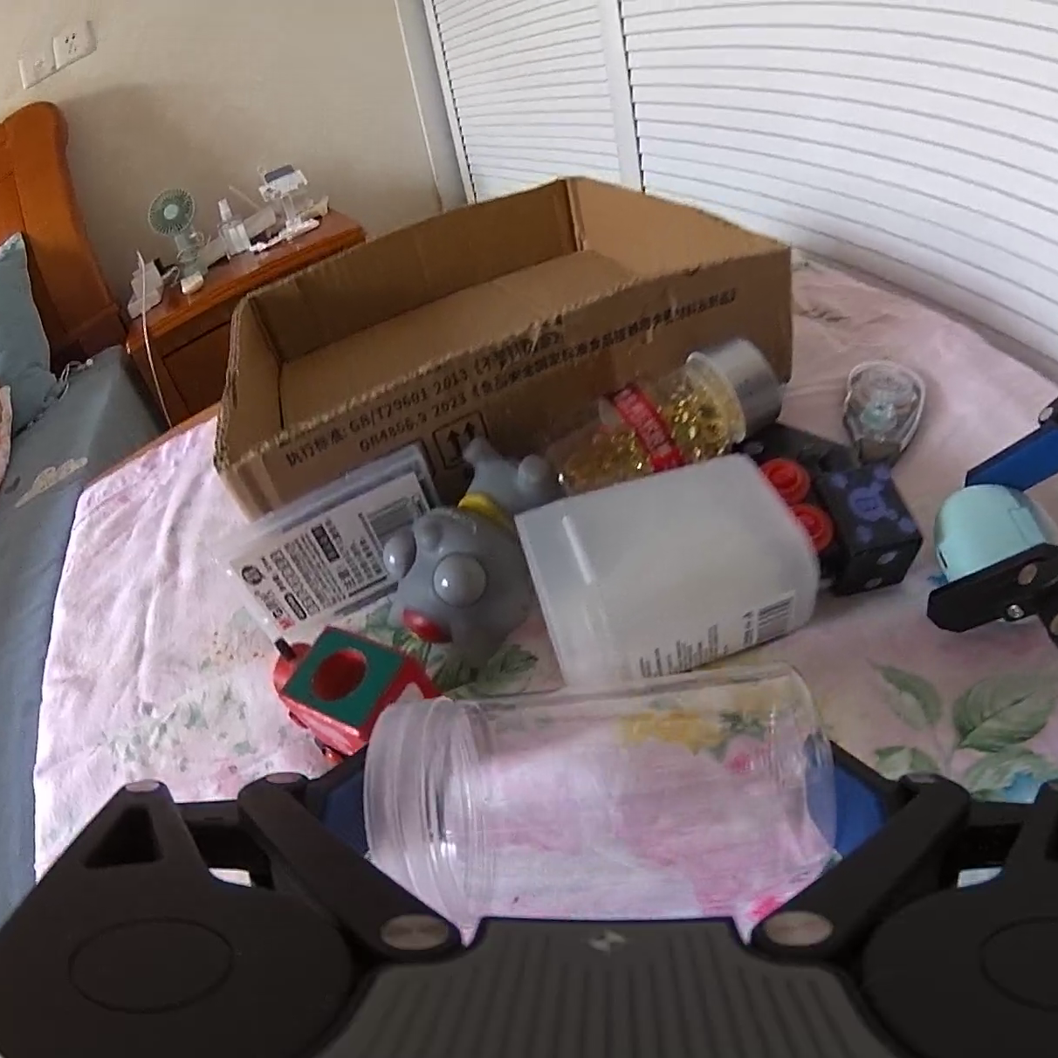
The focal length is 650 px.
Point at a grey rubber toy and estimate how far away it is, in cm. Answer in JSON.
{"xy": [457, 589], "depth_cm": 20.3}
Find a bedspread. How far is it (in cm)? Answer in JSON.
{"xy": [946, 724], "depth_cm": 17.8}
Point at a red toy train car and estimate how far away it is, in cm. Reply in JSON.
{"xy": [344, 686], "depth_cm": 16.8}
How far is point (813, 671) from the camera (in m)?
0.197
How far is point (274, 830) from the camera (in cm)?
7.7
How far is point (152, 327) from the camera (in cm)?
84.3
